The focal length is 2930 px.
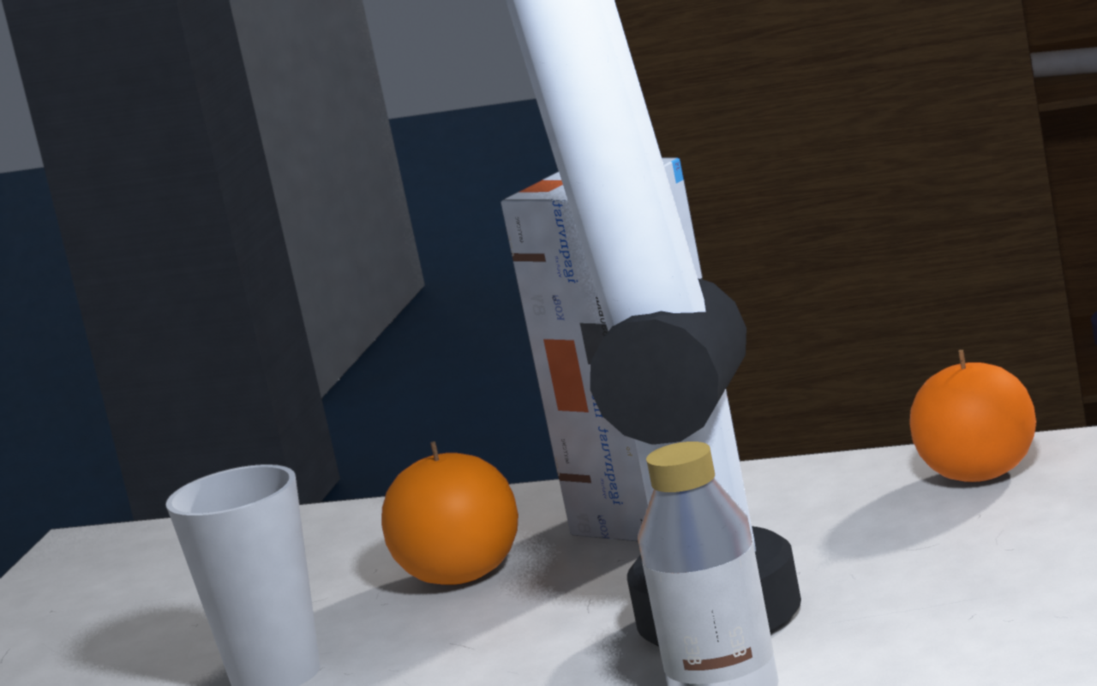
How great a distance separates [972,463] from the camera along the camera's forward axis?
1.55 meters

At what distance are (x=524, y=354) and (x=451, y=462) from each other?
2.93 meters

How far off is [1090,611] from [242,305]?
2550 millimetres

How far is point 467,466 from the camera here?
61.45 inches

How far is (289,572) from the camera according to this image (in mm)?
1470

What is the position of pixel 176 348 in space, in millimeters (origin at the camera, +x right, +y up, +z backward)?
(-493, -7, -3885)

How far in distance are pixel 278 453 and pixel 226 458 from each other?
0.245ft

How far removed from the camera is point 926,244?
2869 mm

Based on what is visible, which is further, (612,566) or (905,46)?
(905,46)

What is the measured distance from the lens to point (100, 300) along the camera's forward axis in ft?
12.76

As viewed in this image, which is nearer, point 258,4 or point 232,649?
point 232,649

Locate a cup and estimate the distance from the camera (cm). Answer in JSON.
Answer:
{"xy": [250, 572], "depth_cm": 145.9}

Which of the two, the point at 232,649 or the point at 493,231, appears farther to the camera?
the point at 493,231

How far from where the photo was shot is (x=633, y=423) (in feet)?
4.59

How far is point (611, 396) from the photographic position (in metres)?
1.40

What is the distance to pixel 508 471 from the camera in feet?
13.07

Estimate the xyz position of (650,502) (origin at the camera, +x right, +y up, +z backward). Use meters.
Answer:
(0.047, -0.073, -1.351)

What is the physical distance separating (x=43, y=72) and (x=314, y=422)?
607 millimetres
